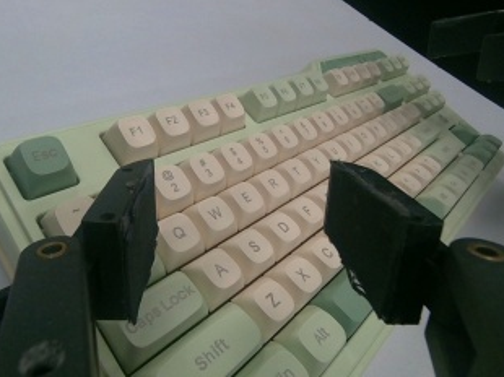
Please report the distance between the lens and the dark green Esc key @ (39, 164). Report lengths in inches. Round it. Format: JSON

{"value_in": 5}

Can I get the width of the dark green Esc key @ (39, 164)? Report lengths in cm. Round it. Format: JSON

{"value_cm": 2}

